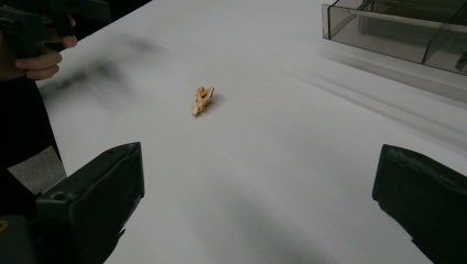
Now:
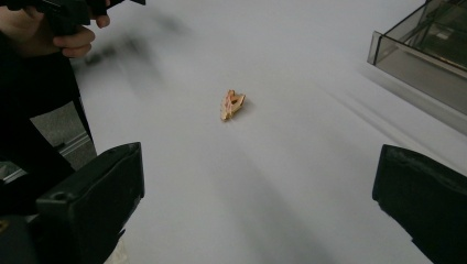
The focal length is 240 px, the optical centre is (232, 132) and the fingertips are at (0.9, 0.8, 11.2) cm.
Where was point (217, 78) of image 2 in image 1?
[186, 81]
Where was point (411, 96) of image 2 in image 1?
[371, 67]
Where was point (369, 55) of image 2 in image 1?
[323, 31]
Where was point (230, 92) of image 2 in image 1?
[199, 89]
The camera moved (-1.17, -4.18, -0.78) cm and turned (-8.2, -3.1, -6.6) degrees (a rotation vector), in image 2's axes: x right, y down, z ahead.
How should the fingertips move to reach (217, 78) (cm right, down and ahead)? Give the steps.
Match in image 1: (186, 81)
Lens distortion: small
Corrected for the turn = (186, 81) rotated by (8.2, 3.1, 6.6) degrees = (206, 40)
Shift in y = 40 − 78 = -38 px
Pixels from centre = 40 − 132 = -92 px
Depth = (focal length × move down − pixels from centre × move ahead) / shift = (240 × (-4.18) − (-92) × (-0.78)) / (-38) = (-1003.2 − 71.76) / (-38) = -1074.96 / (-38) = 28.3 cm
Right of the camera = (x − centre x) × depth / focal length = (217 − 232) × 28.3 / 240 = -1.8 cm
Down from the camera = (y − centre y) × depth / focal length = (78 − 132) × 28.3 / 240 = -6.4 cm
From the fingertips = (right, down, depth) − fingertips = (-1.8, -6.4, 28.3) − (0.9, 0.8, 11.2) = (-2.7, -7.2, 17.1) cm
Between the fingers? no
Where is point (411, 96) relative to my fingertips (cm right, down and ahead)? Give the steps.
Match in image 1: (371, 67)
Lens distortion: small
Corrected for the turn = (371, 67) rotated by (8.2, 3.1, 6.6) degrees = (405, 44)
Shift in y = 44 − 96 = -52 px
Pixels from centre = 44 − 132 = -88 px
Depth = (focal length × move down − pixels from centre × move ahead) / shift = (240 × (-4.18) − (-88) × (-0.78)) / (-52) = (-1003.2 − 68.64) / (-52) = -1071.84 / (-52) = 20.6 cm
Right of the camera ≈ 15.5 cm
Down from the camera ≈ -3.2 cm
From the fingertips = (right, down, depth) − fingertips = (15.5, -3.2, 20.6) − (0.9, 0.8, 11.2) = (14.6, -4.0, 9.4) cm
Between the fingers? no
